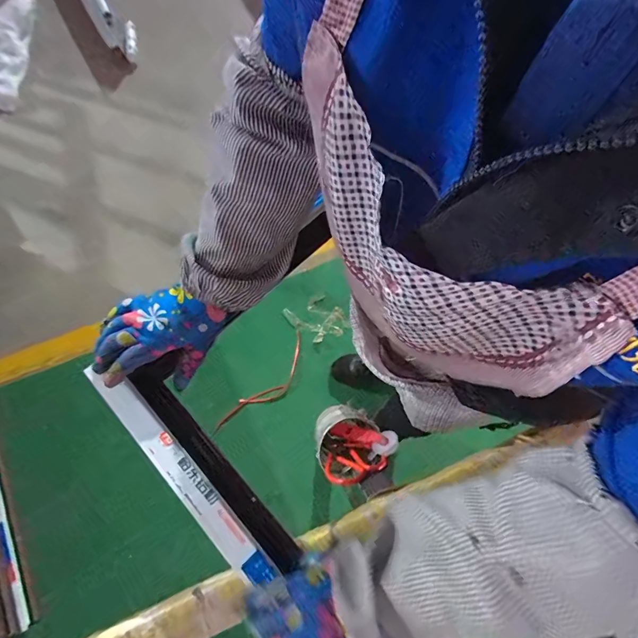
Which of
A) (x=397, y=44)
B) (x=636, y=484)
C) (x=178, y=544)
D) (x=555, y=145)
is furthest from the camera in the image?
(x=178, y=544)

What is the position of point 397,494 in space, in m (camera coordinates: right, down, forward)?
(0.094, 0.210, 0.457)

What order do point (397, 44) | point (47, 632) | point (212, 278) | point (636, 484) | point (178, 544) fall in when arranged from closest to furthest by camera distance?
1. point (397, 44)
2. point (636, 484)
3. point (212, 278)
4. point (47, 632)
5. point (178, 544)

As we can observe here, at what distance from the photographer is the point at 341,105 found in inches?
8.05

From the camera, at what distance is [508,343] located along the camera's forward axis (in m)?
0.235

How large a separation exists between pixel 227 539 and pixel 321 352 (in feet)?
2.995

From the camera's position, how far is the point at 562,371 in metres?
0.212

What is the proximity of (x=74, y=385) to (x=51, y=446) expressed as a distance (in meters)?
0.193

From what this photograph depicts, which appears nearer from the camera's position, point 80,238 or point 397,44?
point 397,44

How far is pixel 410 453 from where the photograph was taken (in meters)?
0.901

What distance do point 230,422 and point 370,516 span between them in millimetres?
829

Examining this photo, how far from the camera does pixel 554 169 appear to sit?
153 millimetres

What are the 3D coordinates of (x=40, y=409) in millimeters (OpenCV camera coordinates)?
(-857, 279, 1176)

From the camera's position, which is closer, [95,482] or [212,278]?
[212,278]

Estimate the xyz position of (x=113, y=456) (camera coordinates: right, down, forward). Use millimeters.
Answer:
(-699, 469, 1301)

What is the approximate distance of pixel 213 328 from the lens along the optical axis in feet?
1.404

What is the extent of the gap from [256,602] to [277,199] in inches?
15.45

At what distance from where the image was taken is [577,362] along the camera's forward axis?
8.00 inches

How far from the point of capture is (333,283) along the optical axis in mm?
1328

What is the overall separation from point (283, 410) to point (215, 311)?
0.863m

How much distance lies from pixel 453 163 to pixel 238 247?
260mm

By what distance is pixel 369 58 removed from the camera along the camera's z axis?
0.641 ft

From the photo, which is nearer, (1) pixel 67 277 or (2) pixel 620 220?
(2) pixel 620 220
